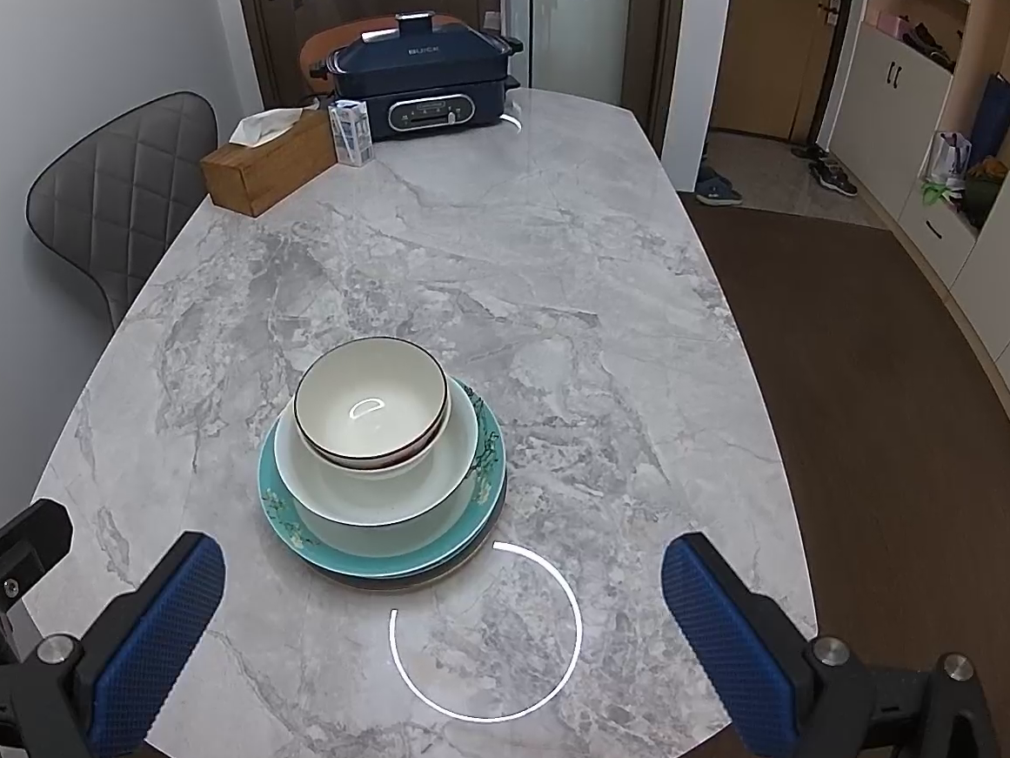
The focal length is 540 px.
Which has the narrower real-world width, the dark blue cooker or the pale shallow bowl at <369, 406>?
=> The pale shallow bowl
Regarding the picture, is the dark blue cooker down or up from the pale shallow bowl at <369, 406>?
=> Up
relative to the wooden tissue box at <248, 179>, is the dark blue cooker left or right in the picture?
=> Right
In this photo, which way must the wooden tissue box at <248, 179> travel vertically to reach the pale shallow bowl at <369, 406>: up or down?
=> Down
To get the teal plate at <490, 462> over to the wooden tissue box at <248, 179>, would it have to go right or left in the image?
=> Left
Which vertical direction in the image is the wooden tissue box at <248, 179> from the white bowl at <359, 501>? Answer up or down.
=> Up
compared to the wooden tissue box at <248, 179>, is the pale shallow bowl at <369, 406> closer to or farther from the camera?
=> Closer
